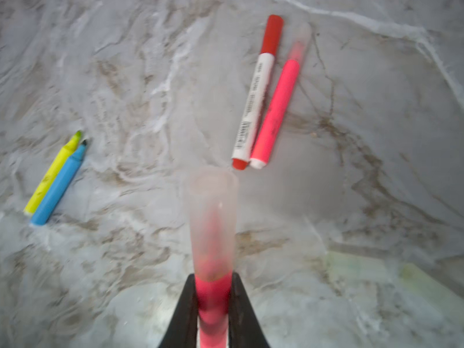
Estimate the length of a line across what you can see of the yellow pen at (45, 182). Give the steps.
Physical size ≈ 12.1 cm
Edges: (25, 213), (80, 131)
Apparent size = √((80 - 25)² + (213 - 131)²) = 99 px
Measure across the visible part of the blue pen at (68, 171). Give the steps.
Physical size ≈ 11.8 cm
Edges: (36, 225), (86, 141)
Apparent size = √((86 - 36)² + (225 - 141)²) = 98 px
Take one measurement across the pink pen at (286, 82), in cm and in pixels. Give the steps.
Physical size ≈ 14.7 cm
Edges: (256, 168), (307, 23)
Apparent size = √((307 - 256)² + (168 - 23)²) = 154 px
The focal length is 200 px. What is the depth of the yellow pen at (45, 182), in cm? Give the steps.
Depth = focal length · physical size / apparent size = 200 · 12.1 / 99 = 24.4 cm
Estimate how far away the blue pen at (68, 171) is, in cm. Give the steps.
Depth = focal length · physical size / apparent size = 200 · 11.8 / 98 = 24.1 cm
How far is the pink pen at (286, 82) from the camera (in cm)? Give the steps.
Depth = focal length · physical size / apparent size = 200 · 14.7 / 154 = 19.1 cm
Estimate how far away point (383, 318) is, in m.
0.142
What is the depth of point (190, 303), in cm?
7.2
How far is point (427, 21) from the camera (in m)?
0.164
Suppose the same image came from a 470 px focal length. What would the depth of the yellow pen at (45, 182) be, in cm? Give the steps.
Depth = focal length · physical size / apparent size = 470 · 12.1 / 99 = 57.4 cm
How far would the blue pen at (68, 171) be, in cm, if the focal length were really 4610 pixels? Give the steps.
Depth = focal length · physical size / apparent size = 4610 · 11.8 / 98 = 555.1 cm
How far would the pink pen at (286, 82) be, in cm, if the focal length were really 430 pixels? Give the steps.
Depth = focal length · physical size / apparent size = 430 · 14.7 / 154 = 41.0 cm
